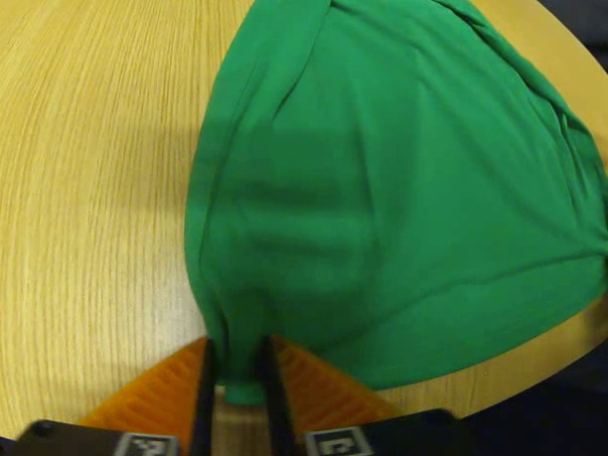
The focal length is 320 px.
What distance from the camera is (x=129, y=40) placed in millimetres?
160

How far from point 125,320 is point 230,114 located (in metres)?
0.131

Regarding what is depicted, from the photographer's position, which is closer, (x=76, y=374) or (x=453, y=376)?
(x=76, y=374)

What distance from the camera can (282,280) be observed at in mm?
145

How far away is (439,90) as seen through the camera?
0.678 ft

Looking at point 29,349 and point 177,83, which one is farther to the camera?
point 177,83

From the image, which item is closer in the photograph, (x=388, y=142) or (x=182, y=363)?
(x=182, y=363)

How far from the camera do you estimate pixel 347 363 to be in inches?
5.56

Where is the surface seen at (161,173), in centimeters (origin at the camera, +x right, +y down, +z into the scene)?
(-7.0, -3.1, 14.4)

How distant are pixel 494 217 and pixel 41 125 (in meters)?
0.291

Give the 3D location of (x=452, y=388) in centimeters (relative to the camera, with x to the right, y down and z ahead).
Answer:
(9.6, 11.0, 15.6)

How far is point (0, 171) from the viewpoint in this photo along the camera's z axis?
0.378 ft

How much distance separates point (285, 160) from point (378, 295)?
9.0 cm

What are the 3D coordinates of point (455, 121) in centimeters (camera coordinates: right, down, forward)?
(11.4, -8.2, 20.2)

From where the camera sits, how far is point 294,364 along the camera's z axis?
0.111m

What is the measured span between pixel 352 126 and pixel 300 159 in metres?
0.045

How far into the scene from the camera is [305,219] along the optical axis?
0.154m

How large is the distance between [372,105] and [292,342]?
6.44 inches

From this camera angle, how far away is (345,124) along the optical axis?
0.589 feet

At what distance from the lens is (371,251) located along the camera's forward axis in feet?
0.521

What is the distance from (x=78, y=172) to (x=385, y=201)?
0.540ft
